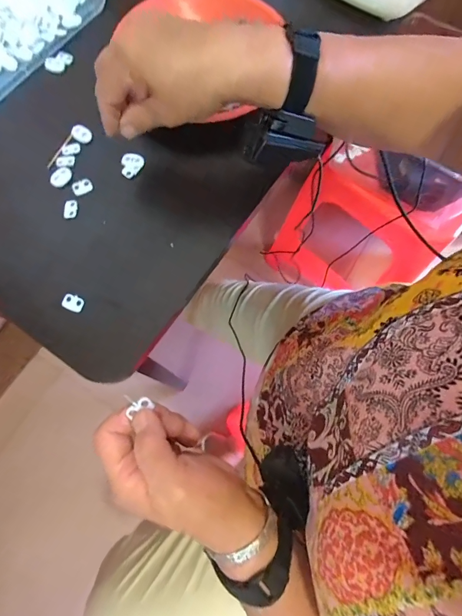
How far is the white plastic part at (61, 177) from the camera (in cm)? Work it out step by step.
Edges: (50, 177), (72, 177)
True span: about 2.2 cm
Apparent span = 72 - 50 = 22 px
Focal length: about 330 px
Distance from the camera = focal length * true span / apparent span = 330 * 2.2 / 22 = 33.0 cm
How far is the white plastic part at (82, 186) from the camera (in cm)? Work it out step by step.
Edges: (72, 191), (92, 183)
True span: about 2.1 cm
Apparent span = sqrt((92 - 72)^2 + (191 - 183)^2) = 22 px
Distance from the camera = focal length * true span / apparent span = 330 * 2.1 / 22 = 31.5 cm
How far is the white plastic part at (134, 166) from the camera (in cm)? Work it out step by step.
Edges: (130, 152), (130, 179)
True span: about 2.8 cm
Apparent span = 179 - 152 = 27 px
Distance from the camera = focal length * true span / apparent span = 330 * 2.8 / 27 = 34.2 cm
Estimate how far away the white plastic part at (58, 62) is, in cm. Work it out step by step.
Edges: (44, 62), (72, 62)
True span: about 3.2 cm
Apparent span = 72 - 44 = 28 px
Distance from the camera = focal length * true span / apparent span = 330 * 3.2 / 28 = 37.7 cm
